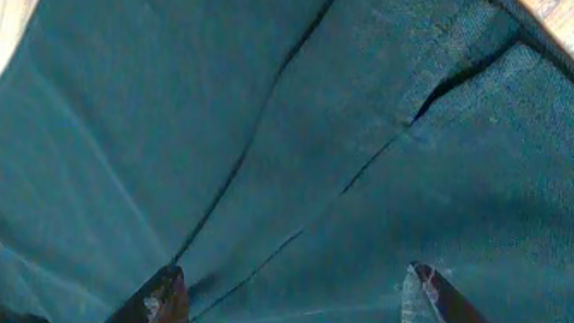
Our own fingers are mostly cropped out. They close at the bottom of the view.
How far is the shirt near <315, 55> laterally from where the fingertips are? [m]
right 0.008 m
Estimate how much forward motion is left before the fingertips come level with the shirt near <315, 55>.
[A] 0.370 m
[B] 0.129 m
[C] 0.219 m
[B]
